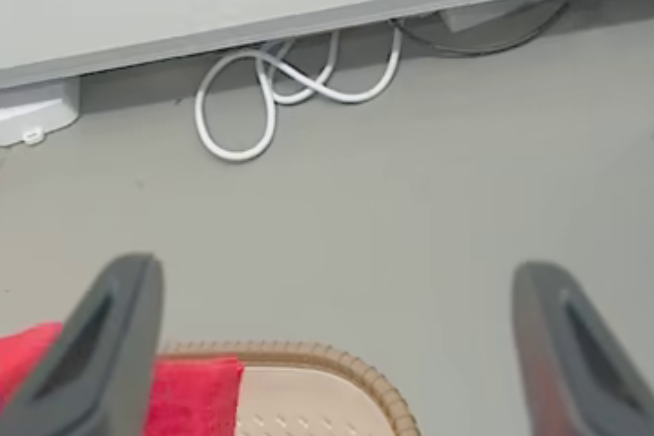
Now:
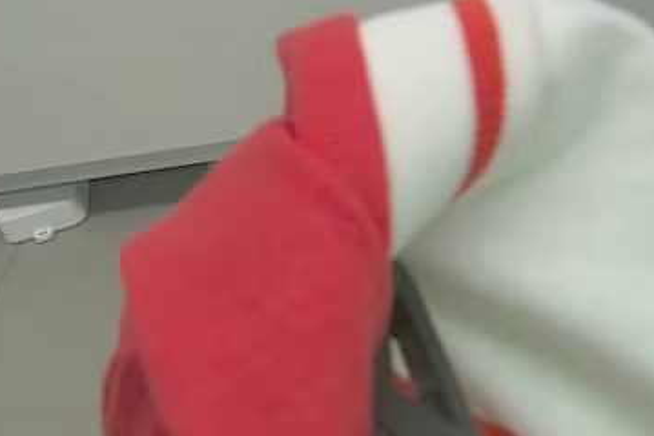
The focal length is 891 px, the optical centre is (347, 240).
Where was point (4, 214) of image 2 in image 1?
out of view
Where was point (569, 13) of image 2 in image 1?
moved
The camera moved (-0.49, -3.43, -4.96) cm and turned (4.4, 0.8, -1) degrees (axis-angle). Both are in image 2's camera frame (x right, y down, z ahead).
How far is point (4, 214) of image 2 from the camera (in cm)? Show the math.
Same point in image 1: out of view, so can't triangulate
Depth by eye ≈ 92.5 cm
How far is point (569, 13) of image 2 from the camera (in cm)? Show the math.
Same point in image 1: it moved, so can't triangulate
Depth by eye ≈ 7.9 cm
